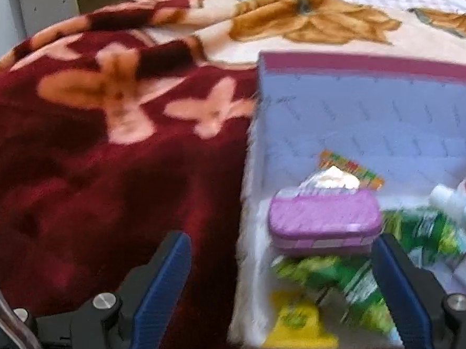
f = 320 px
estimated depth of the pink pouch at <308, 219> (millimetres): 154
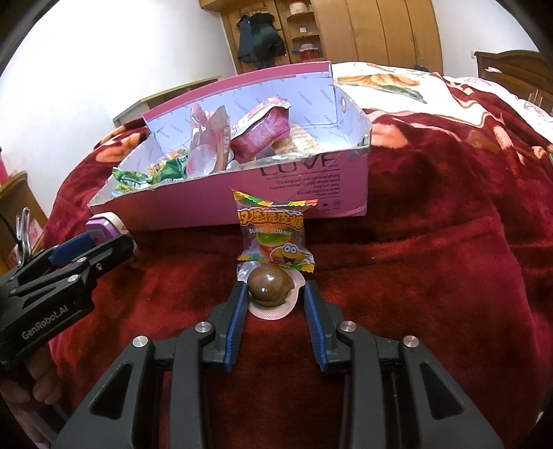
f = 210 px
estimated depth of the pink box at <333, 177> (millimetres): 116
